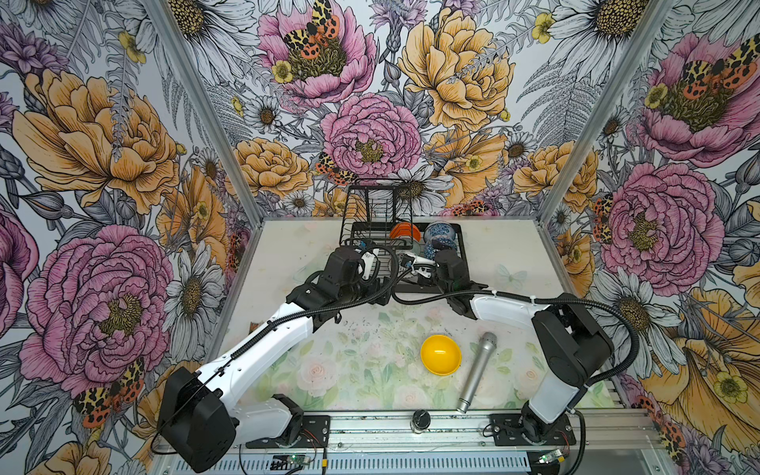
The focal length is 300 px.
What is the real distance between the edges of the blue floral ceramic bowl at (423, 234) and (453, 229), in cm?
11.3
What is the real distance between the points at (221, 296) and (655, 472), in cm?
129.1
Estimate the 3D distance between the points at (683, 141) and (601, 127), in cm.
28.6
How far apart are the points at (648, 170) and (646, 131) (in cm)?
10.1
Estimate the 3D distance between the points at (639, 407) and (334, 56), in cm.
126.5
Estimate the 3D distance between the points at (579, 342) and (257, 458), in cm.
75.8
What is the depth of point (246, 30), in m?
0.78
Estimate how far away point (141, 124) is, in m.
0.69
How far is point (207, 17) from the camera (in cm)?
75.7
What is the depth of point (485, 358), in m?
0.85
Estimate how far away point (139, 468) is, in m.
0.68
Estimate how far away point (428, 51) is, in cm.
82.1
